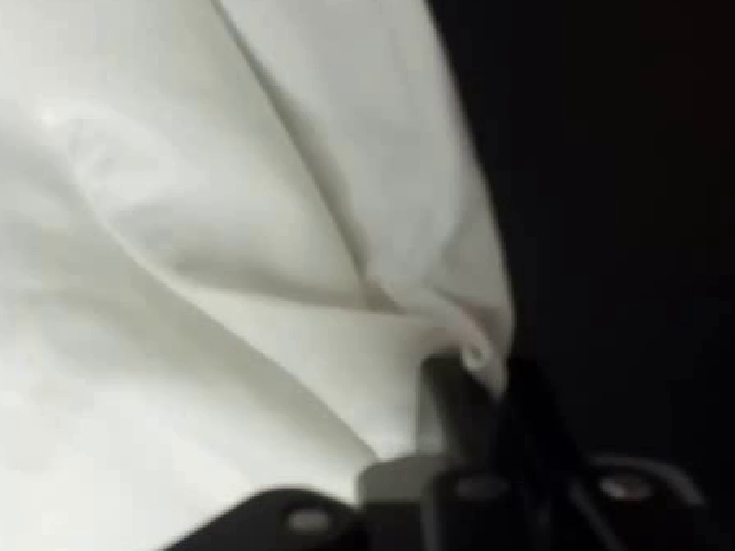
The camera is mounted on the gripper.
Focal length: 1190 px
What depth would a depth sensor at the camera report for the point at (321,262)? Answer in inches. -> 7.2 inches.
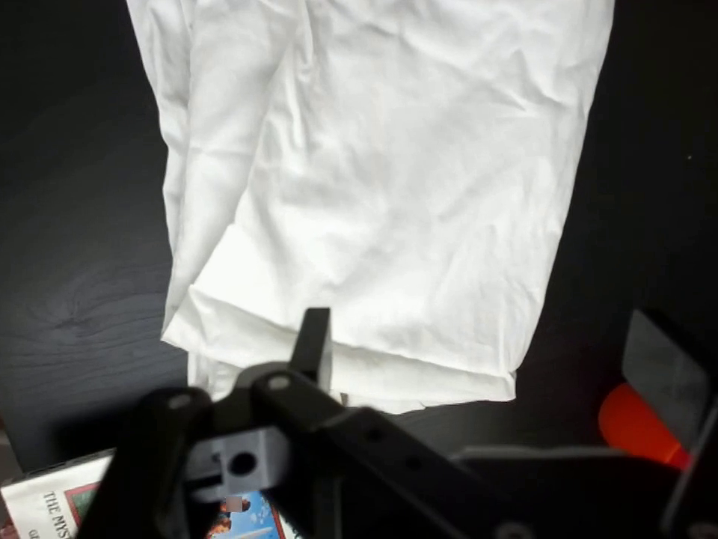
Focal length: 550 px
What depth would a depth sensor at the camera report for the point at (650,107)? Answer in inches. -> 14.0 inches.
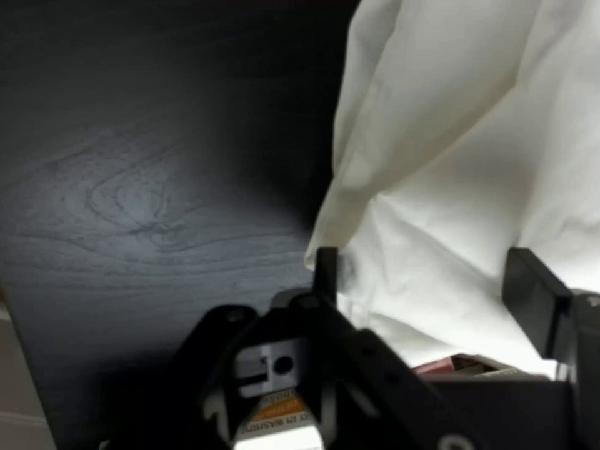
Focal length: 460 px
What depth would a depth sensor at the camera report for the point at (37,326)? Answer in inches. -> 7.4 inches.
